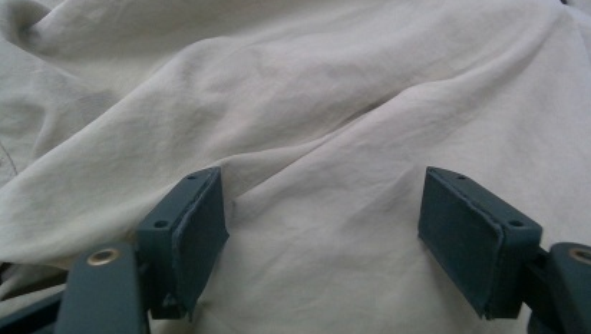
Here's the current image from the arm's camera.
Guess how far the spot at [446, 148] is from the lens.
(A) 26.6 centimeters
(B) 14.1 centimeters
(B)

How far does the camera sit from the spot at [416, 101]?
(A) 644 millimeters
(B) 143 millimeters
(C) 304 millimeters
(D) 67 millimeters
(B)

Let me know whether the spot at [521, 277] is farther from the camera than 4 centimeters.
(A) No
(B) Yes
(B)

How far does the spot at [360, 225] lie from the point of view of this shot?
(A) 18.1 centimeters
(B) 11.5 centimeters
(B)

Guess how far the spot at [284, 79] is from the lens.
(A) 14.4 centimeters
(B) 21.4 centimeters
(A)

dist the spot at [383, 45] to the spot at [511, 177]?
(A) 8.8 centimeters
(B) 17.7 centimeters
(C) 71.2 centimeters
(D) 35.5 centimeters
(A)

